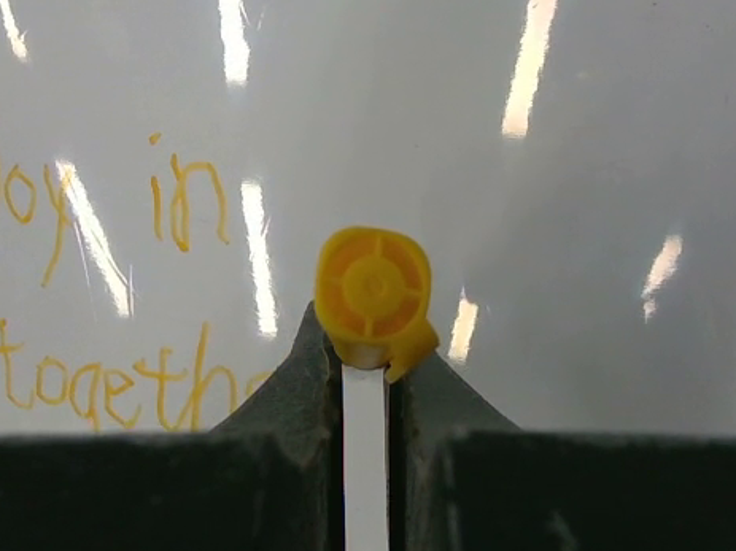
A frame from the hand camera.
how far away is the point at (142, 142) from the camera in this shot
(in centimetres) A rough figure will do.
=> It's 23 centimetres away.
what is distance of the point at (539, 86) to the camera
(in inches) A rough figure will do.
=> About 7 inches.
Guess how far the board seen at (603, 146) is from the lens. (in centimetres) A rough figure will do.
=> I'd estimate 17 centimetres.
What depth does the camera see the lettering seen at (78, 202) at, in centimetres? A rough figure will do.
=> About 25 centimetres.
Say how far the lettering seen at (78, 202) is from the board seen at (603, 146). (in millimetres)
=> ~199 millimetres
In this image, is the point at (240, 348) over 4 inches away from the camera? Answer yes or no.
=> yes
